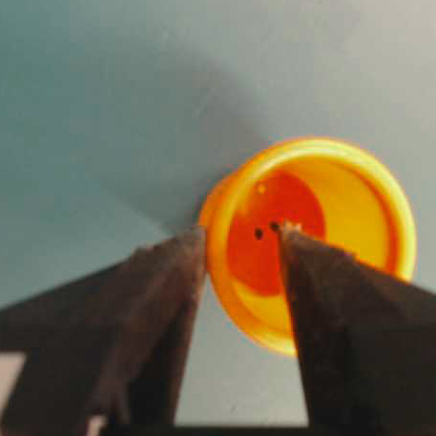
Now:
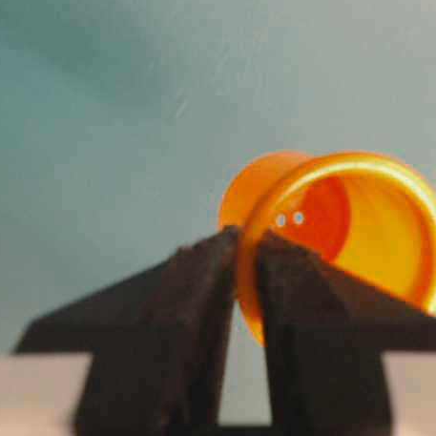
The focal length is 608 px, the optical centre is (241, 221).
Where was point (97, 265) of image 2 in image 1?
hidden
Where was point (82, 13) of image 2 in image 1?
out of view
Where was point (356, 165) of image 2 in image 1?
moved
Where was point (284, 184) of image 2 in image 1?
moved
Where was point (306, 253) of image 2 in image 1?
on the gripper
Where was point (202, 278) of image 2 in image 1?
on the gripper
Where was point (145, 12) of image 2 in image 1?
out of view
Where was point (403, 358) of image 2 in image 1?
on the gripper
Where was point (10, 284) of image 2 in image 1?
out of view
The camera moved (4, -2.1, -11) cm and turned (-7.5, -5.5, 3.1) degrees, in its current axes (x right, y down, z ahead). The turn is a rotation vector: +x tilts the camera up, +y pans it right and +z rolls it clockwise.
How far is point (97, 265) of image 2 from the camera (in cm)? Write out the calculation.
Same point in image 1: hidden, so can't triangulate
Depth by eye ≈ 33.3 cm
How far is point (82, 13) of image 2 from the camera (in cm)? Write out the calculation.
Same point in image 1: out of view, so can't triangulate
Depth by eye ≈ 31.1 cm
